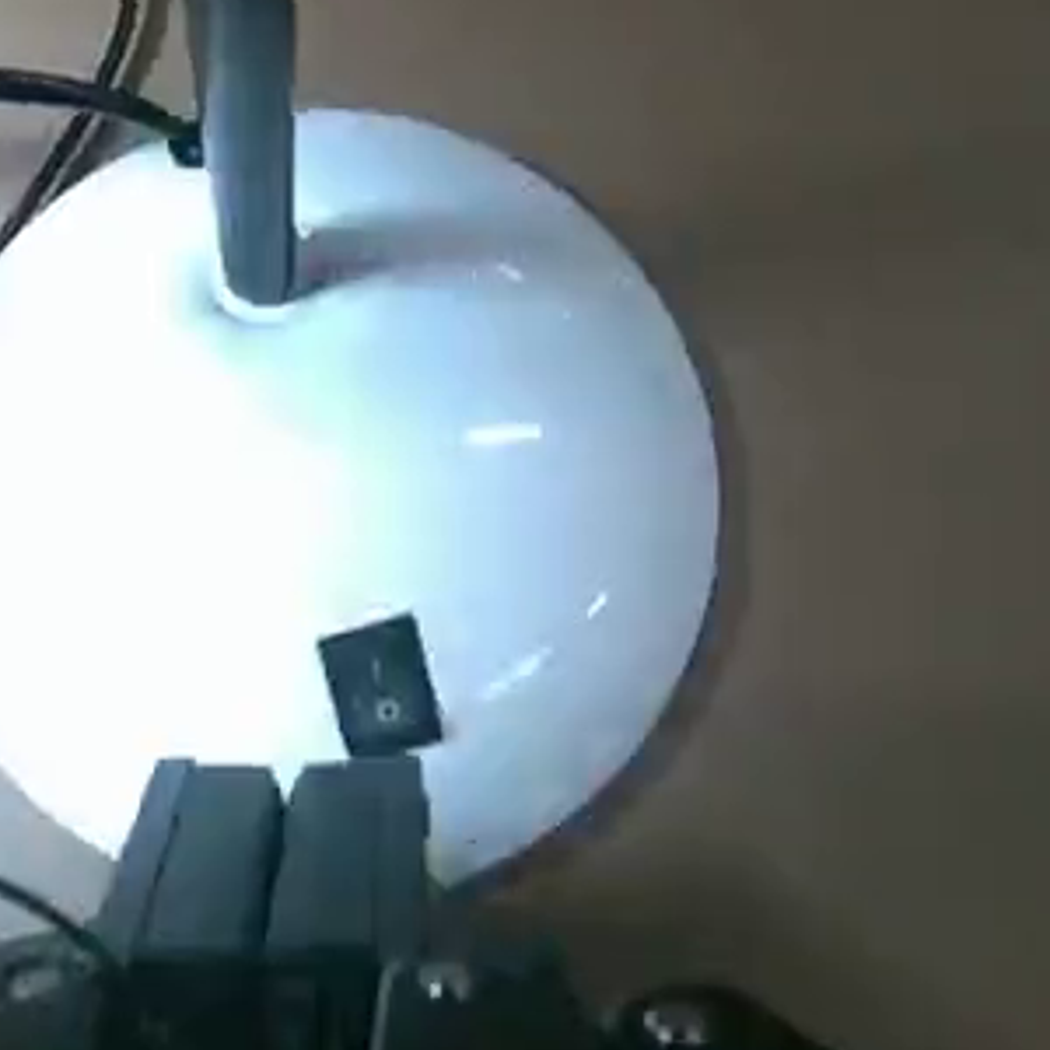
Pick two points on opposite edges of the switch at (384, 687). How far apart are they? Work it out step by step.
Actual size: about 1.5 cm
Endpoints: (334, 700), (429, 677)
Apparent size = sqrt((429 - 334)^2 + (700 - 677)^2) = 98 px
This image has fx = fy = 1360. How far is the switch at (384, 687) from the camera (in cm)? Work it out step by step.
Depth = focal length * actual size / apparent size = 1360 * 1.5 / 98 = 20.8 cm
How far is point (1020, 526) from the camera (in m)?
0.244
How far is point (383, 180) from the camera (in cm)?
24.3
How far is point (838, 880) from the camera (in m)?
0.228
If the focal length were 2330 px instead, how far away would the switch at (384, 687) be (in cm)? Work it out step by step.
Depth = focal length * actual size / apparent size = 2330 * 1.5 / 98 = 35.7 cm
